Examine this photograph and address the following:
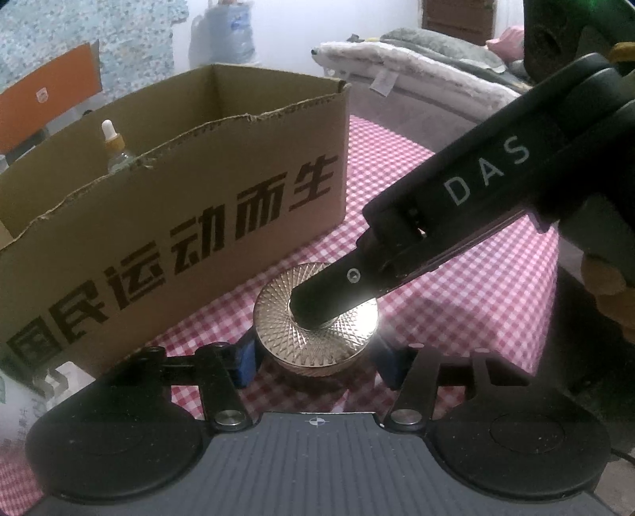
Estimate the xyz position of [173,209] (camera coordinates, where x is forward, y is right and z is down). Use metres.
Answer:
(0.127, -0.069, -0.026)

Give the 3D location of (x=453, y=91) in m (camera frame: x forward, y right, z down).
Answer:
(0.447, 0.249, -0.320)

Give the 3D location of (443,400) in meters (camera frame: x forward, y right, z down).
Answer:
(0.130, 0.063, 0.069)

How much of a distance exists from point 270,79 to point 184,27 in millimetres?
1672

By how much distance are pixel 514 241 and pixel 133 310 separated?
279mm

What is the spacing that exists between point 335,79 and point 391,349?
0.151 metres

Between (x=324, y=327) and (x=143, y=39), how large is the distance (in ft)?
5.907

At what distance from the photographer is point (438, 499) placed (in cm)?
3.6

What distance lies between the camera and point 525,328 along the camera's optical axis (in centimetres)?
15.7

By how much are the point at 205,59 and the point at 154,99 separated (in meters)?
1.592

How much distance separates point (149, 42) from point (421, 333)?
1820 millimetres

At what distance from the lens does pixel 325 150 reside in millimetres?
170

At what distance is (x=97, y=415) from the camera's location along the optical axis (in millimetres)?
51

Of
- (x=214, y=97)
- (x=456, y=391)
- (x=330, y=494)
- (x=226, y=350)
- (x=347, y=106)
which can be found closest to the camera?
(x=330, y=494)

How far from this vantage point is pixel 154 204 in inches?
4.65

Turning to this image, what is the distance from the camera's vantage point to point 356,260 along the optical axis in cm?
9.0

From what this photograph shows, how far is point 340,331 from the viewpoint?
11.7 cm

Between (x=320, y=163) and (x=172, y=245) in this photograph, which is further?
(x=320, y=163)

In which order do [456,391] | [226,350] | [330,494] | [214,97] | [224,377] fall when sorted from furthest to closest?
[214,97] > [456,391] > [226,350] > [224,377] > [330,494]

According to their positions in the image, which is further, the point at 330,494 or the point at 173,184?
the point at 173,184

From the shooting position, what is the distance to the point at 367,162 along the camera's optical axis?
0.292m

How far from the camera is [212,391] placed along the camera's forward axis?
0.238 ft

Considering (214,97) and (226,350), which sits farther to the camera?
(214,97)
